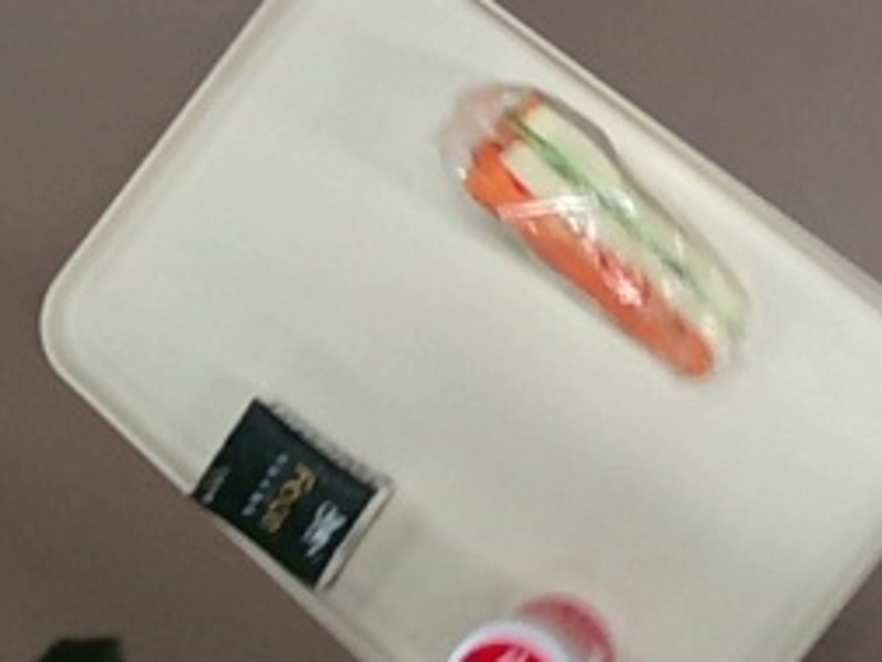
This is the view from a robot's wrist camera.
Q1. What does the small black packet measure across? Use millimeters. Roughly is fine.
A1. around 52 millimeters

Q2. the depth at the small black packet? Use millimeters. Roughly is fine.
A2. around 592 millimeters

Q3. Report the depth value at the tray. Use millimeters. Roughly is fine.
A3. around 639 millimeters

